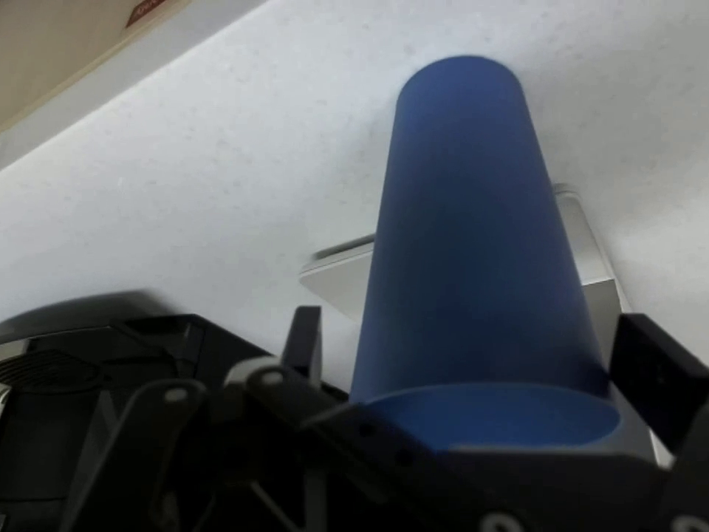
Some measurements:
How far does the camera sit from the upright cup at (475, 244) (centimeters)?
About 16.4 cm

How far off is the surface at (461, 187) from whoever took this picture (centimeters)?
About 18.0 cm

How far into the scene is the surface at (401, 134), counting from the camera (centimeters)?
About 22.2 cm

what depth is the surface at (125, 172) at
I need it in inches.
About 12.1 in

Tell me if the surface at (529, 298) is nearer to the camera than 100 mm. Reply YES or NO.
NO

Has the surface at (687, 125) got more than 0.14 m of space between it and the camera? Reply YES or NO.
YES

